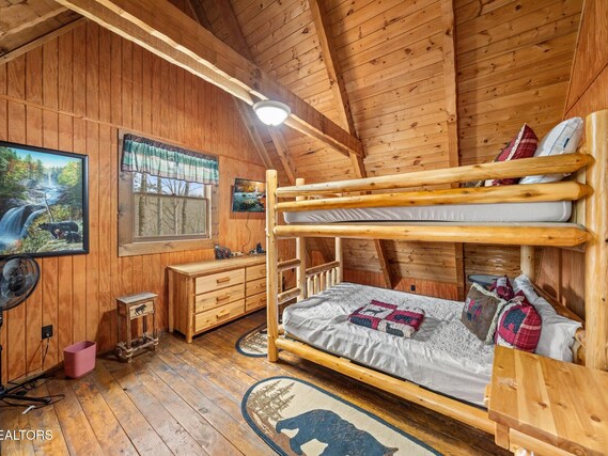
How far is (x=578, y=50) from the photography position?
6.67ft

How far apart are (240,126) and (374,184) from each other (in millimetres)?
3064

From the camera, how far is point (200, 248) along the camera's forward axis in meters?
3.56

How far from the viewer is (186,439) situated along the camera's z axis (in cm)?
164

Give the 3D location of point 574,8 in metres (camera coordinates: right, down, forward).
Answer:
(2.09, -1.70, 1.99)

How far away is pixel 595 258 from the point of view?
3.76 feet

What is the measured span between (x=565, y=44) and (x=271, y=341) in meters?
3.67

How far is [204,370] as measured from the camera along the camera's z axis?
7.86 ft

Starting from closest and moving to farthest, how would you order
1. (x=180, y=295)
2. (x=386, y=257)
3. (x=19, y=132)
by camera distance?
(x=19, y=132), (x=180, y=295), (x=386, y=257)

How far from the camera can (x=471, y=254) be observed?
146 inches

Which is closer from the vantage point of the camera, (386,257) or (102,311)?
(102,311)

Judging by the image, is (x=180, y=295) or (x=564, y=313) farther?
(x=180, y=295)

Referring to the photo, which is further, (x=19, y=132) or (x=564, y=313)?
(x=19, y=132)

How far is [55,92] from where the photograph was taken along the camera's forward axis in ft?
7.45

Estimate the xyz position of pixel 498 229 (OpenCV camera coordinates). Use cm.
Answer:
(108, 1, 142)

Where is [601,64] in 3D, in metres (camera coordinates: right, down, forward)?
(1.85, -1.02, 1.60)

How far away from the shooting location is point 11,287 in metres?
1.87

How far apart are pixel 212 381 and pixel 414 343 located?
1.76m

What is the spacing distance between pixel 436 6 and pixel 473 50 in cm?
53

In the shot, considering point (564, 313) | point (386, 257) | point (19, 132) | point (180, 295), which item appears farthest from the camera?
point (386, 257)

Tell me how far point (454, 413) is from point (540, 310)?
0.86m

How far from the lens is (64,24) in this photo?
87.2 inches

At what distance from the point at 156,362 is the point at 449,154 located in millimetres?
3926
